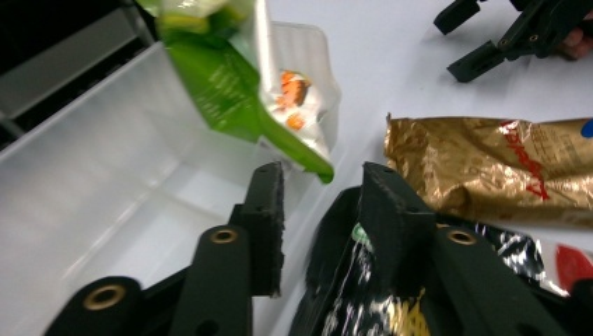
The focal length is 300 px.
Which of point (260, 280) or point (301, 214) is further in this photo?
point (301, 214)

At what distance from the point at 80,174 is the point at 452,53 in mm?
360

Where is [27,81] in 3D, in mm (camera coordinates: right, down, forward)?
(-1127, -360, 1261)

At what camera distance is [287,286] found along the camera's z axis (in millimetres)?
195

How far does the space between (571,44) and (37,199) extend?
1.463 ft

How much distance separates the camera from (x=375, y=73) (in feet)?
1.058

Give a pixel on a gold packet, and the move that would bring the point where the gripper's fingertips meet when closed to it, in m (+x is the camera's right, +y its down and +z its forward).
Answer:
(488, 168), offset (0.112, -0.007, 0.078)

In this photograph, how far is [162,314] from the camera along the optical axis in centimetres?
6.4

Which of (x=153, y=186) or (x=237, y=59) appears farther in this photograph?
(x=153, y=186)

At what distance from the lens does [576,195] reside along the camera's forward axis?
0.575 ft

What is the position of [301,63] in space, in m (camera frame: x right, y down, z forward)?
(0.004, -0.080, 0.233)

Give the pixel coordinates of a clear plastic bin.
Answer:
[105, 161]

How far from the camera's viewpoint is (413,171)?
204mm

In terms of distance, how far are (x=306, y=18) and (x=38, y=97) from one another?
4.719ft

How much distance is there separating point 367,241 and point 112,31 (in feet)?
5.924

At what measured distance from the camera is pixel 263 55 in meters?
0.191

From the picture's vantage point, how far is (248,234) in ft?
0.235

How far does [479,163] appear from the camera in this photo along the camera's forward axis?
0.637 feet

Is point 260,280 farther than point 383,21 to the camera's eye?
No
